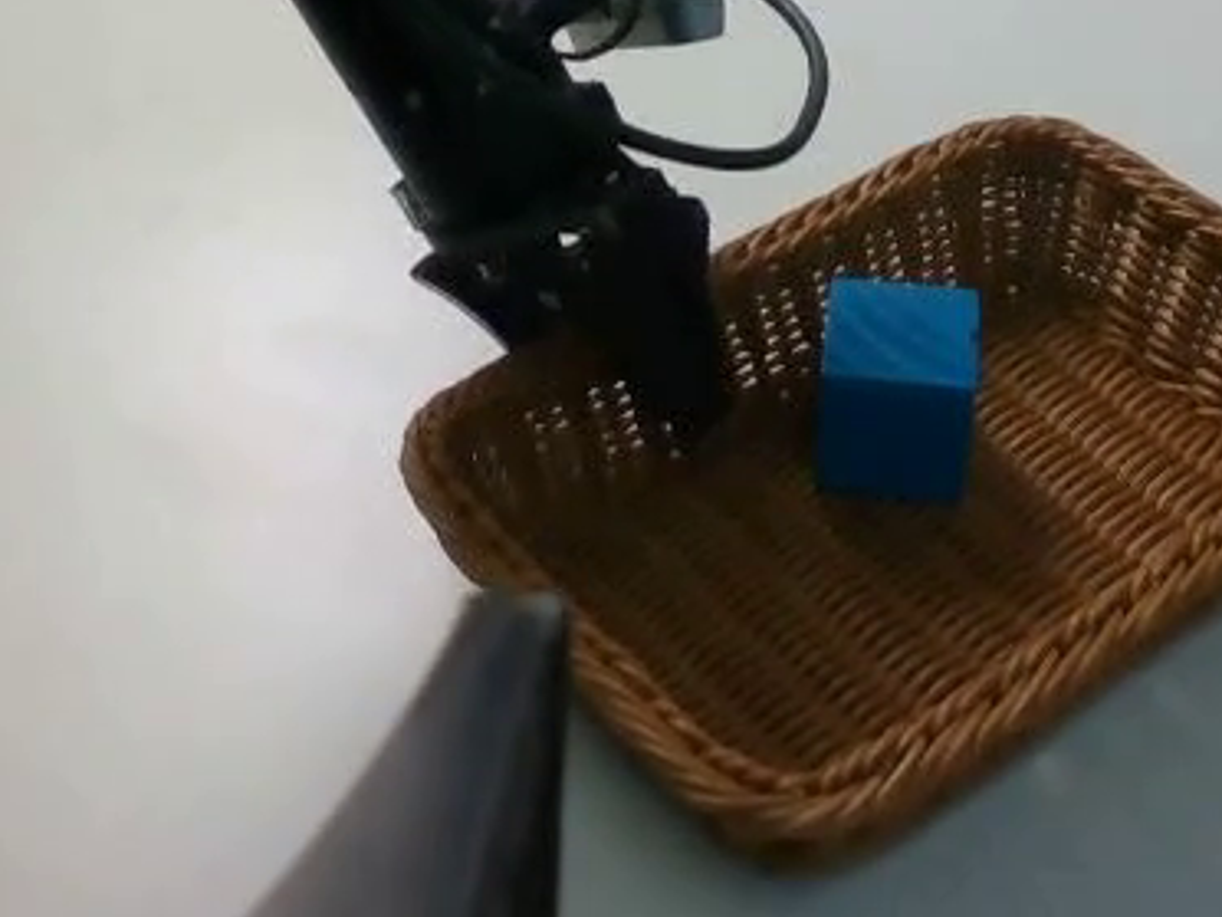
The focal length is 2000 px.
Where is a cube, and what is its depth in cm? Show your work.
Pixel: (898, 379)
Edges: (890, 496), (908, 280)
Apparent span = √((908 − 890)² + (496 − 280)²) = 217 px
Physical span ≈ 7.1 cm
Distance from the camera = focal length × physical span / apparent span = 2000 × 7.1 / 217 = 65.4 cm
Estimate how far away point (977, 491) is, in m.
0.667
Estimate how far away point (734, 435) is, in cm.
68.6
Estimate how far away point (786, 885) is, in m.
0.557
